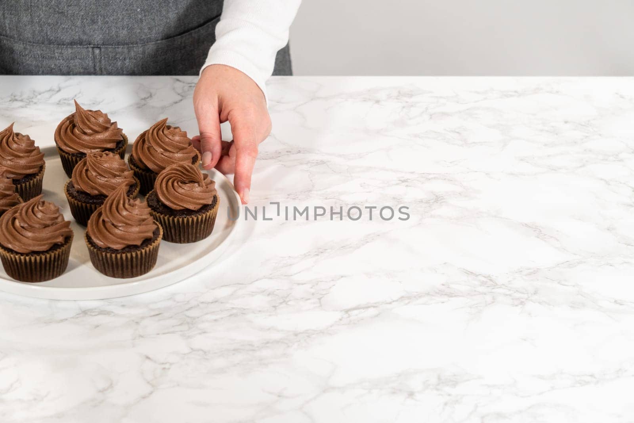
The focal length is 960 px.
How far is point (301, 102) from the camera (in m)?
1.181
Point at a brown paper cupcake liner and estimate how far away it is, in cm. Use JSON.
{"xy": [125, 259], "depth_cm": 85.1}
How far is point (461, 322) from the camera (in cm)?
85.3
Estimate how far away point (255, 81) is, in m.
1.068
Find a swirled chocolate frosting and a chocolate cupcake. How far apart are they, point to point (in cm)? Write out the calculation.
Swirled chocolate frosting: at (121, 221), depth ≈ 85.8 cm
Chocolate cupcake: at (123, 236), depth ≈ 85.0 cm
Offset in the image plane ≈ 1.4 cm
Depth offset = 85.8 - 85.0 = 0.8 cm
Distance = √(offset in the image plane² + depth offset²) = √(1.4² + 0.8²) = 1.6 cm
